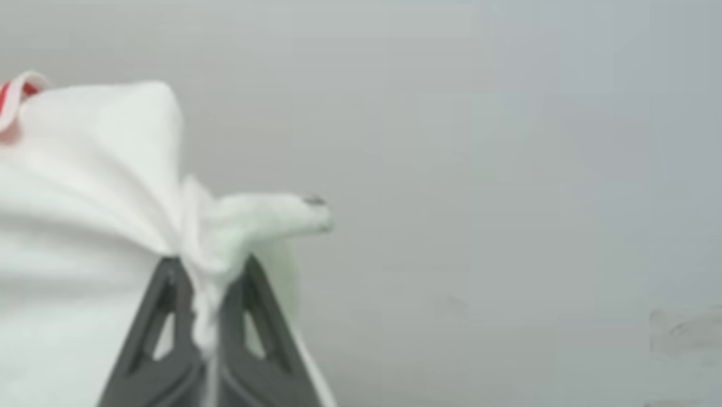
nearer the camera? pixel (354,279) or pixel (657,62) Answer: Pixel (657,62).
What distance separates pixel (591,57) from the camera? Give it in mm. Answer: 525 mm.
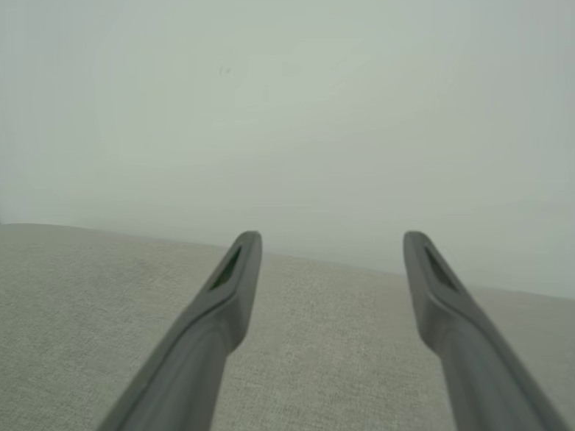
nearer the camera? pixel (329,265) or pixel (416,250) Answer: Pixel (416,250).
What distance separates pixel (528,159) from the camera? Give it in mm. Answer: 520 mm.
